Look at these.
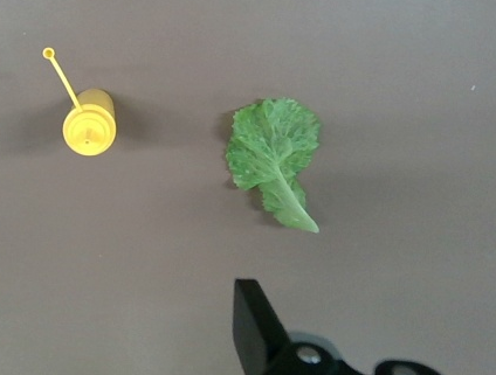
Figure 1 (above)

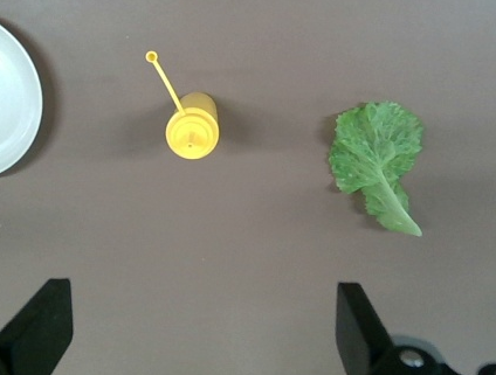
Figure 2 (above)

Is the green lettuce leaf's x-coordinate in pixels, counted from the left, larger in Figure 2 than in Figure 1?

yes

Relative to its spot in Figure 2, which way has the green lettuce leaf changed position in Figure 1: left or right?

left

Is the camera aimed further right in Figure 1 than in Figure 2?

yes

